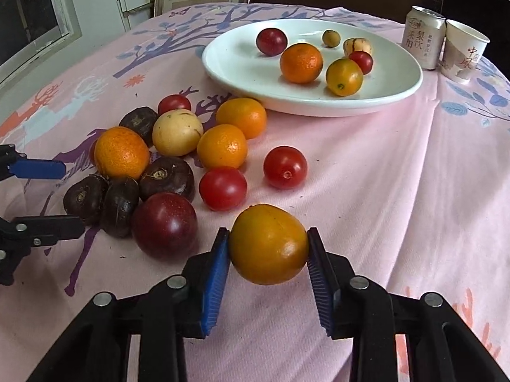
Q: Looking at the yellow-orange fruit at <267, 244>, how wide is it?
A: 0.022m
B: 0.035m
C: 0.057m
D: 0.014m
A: B
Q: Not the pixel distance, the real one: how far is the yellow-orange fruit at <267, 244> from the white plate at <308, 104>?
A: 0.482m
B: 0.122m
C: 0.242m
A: B
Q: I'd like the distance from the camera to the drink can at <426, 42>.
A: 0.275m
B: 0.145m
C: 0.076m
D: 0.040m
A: A
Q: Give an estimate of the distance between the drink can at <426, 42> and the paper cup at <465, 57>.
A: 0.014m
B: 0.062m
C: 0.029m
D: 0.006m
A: B
